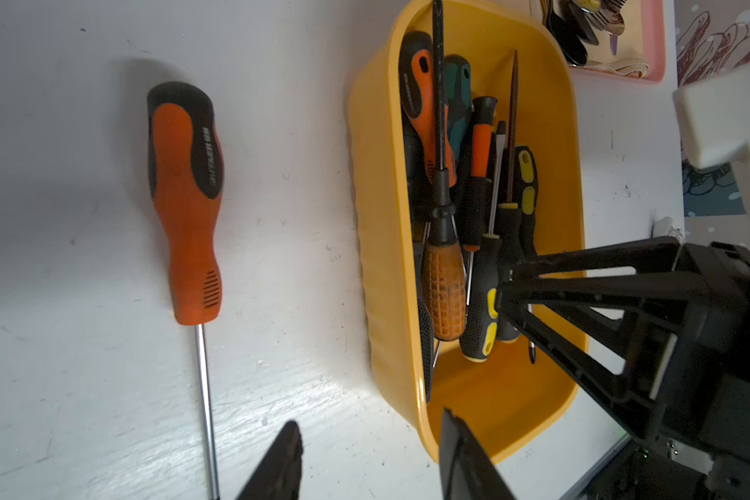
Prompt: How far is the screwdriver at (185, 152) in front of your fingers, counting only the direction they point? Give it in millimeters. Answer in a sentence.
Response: Counting only the direction the gripper points, the screwdriver at (185, 152) is ahead of the jaw tips by 83 millimeters.

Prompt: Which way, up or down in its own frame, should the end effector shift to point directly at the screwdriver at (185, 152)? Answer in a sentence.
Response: To aim directly at the screwdriver at (185, 152), the end effector must shift, in its own frame, up.

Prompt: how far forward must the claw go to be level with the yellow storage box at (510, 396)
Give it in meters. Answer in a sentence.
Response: Moving straight along its axis, the tool tip reaches the level of the yellow storage box at (510, 396) after 0.108 meters.

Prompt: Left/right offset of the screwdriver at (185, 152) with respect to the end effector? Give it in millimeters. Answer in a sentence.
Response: The side-to-side move that centers the gripper on the screwdriver at (185, 152) is 78 millimeters left.

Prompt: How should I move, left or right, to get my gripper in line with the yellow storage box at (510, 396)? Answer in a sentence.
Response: In this image, the yellow storage box at (510, 396) sits on the gripper's right.

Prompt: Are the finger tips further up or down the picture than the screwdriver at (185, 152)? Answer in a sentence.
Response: The finger tips are further down in the picture.

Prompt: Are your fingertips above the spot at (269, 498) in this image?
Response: Yes.

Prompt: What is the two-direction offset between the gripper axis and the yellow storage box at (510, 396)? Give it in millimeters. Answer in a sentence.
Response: In the gripper's frame, pointing the fingers straight at the yellow storage box at (510, 396) calls for a shift of 97 millimeters right and 115 millimeters down.

